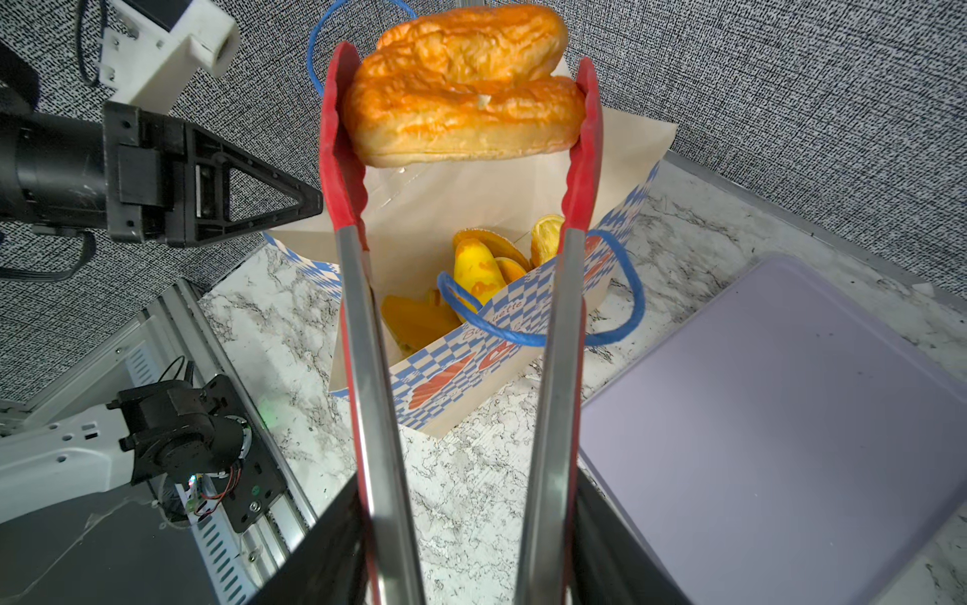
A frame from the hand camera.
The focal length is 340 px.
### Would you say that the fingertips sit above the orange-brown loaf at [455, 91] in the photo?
no

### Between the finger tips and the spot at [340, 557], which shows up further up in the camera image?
the finger tips

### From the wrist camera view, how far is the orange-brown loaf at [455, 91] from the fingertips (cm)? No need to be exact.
11 centimeters

